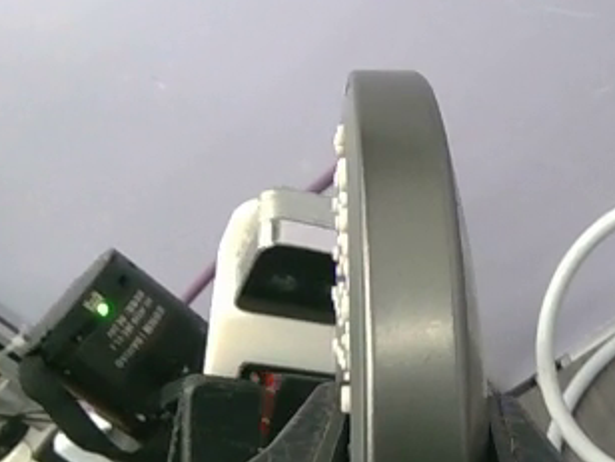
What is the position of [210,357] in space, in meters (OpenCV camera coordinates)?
(-0.031, 0.041, 0.261)

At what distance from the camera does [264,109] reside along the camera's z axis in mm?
672

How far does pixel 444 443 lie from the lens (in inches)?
3.83

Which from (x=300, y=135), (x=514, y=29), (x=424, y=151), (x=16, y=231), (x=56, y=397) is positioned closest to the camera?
(x=424, y=151)

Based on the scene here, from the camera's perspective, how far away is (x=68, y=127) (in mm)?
683

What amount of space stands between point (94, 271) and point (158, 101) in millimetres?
373

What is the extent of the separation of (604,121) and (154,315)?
0.491m

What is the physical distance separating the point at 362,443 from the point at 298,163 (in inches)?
23.51

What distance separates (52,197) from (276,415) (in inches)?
20.33

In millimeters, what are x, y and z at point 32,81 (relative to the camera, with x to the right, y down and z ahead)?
(-210, -114, 666)

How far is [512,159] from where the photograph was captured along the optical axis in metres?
0.686

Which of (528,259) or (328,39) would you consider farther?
(528,259)

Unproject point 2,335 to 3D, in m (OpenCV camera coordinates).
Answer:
(-0.267, 0.094, 0.737)

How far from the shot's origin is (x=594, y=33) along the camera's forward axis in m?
0.636

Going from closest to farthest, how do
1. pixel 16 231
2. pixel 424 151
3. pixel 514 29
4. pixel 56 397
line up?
pixel 424 151 < pixel 56 397 < pixel 514 29 < pixel 16 231

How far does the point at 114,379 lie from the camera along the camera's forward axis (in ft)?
1.013

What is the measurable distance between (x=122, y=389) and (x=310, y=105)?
15.80 inches

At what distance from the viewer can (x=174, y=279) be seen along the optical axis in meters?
0.743

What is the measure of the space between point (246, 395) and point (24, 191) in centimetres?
52.6

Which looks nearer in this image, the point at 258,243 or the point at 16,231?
the point at 258,243

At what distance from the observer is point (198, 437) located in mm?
228

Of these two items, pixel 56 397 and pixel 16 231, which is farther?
pixel 16 231

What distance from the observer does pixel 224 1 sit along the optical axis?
0.633 m
